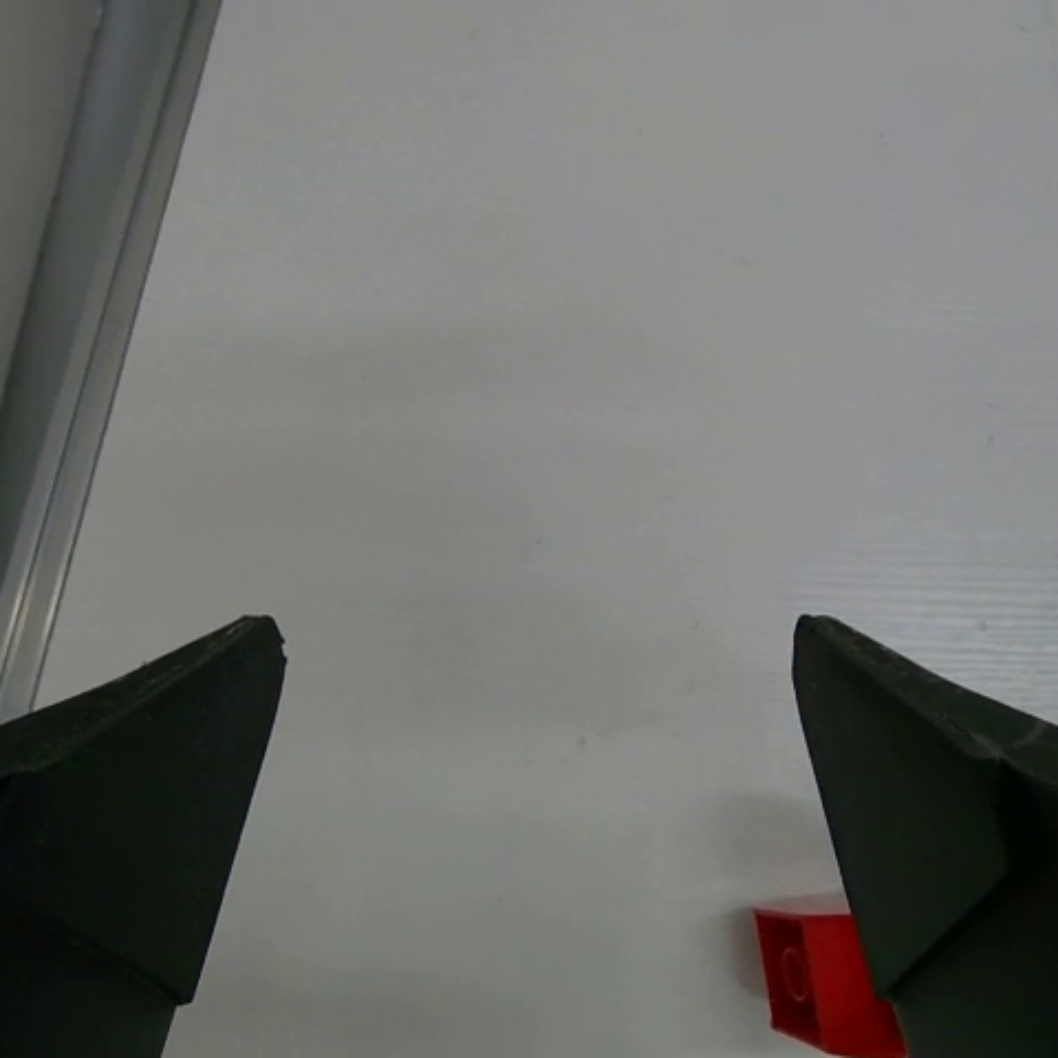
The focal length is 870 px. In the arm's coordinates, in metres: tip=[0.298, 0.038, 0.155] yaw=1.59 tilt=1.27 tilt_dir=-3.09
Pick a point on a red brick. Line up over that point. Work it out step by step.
Red brick: at (810, 968)
Going straight down, the gripper lands at: (589, 751)
Error right in the image ≈ 0.058 m
Error up in the image ≈ -0.061 m
Image right, in the arm's axes = (cos(yaw), sin(yaw)) = (cos(1.59), sin(1.59)) = (-0.019, 1.000)
Image up, in the arm's axes = (-sin(yaw), cos(yaw)) = (-1.000, -0.019)
Move = error right × image right + error up × image up = 0.058 × (-0.019, 1.000) + (-0.061) × (-1.000, -0.019) = (0.060, 0.059) m
Goal = tip + move = (0.298, 0.038) + (0.060, 0.059) = (0.358, 0.097) m
Length of the move = √(0.060² + 0.059²) = 0.084 m
Lined up before the move (within 0.02 m)? 0.084 ≥ 0.02, so no
